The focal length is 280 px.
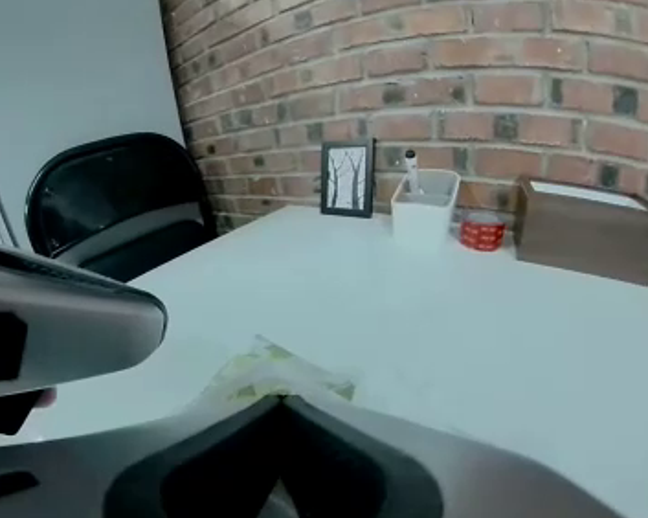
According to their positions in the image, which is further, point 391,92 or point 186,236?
point 186,236

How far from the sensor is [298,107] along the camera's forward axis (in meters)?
0.56

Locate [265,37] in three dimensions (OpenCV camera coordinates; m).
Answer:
(-0.116, -0.491, 0.510)

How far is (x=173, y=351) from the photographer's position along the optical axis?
0.25 metres

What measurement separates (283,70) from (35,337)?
0.64 metres

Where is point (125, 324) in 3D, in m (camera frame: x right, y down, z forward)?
(-0.068, 0.023, 0.079)

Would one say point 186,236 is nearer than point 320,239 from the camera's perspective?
No

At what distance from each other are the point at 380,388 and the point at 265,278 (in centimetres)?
22.1

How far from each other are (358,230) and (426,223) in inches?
5.03

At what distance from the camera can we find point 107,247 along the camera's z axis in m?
0.51

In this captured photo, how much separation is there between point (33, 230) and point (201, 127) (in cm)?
53.1

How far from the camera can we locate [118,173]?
19.71 inches

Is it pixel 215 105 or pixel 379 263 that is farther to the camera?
pixel 215 105

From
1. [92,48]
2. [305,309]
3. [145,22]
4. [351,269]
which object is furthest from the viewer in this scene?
[145,22]

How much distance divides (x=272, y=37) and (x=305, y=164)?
0.961 ft

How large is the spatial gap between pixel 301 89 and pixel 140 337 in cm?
59.2

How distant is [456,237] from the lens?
0.43 metres

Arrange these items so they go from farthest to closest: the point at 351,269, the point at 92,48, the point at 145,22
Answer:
the point at 145,22 → the point at 92,48 → the point at 351,269

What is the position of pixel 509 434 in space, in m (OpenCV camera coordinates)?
(0.130, 0.118, 0.156)

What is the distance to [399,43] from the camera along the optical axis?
0.41 metres

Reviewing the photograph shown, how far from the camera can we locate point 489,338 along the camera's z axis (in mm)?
237

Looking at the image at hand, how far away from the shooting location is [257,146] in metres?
0.66

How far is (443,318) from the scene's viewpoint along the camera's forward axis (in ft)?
0.89
